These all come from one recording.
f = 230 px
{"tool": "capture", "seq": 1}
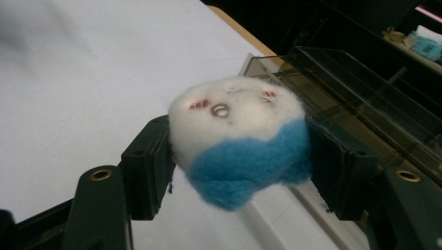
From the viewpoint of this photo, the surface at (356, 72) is 32.0 cm away.
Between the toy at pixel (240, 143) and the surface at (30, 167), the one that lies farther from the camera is the surface at (30, 167).
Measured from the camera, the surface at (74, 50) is 26.7 cm away.
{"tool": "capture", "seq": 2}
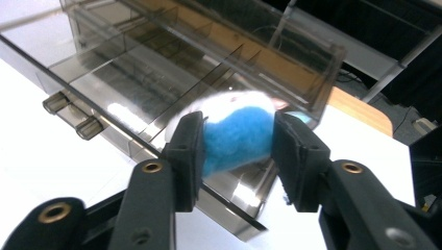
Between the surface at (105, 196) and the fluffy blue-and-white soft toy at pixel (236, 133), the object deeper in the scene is the surface at (105, 196).
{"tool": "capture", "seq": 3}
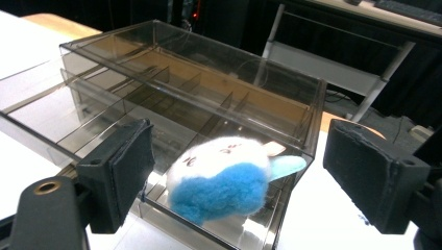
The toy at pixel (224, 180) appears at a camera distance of 11.6 cm.
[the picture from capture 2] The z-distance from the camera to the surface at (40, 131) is 19.6 cm.
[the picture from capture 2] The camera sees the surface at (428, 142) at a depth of 114.8 cm.
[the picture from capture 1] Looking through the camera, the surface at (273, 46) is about 163.8 cm away.
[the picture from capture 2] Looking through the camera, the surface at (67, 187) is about 17.4 cm away.
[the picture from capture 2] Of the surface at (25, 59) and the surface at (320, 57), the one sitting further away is the surface at (320, 57).
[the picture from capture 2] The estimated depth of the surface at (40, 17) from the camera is 18.0 cm.
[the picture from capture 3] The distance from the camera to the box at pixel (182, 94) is 17.6 cm.
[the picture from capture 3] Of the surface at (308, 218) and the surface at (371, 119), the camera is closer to the surface at (308, 218).
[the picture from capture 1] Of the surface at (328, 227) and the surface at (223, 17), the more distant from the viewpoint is the surface at (223, 17).
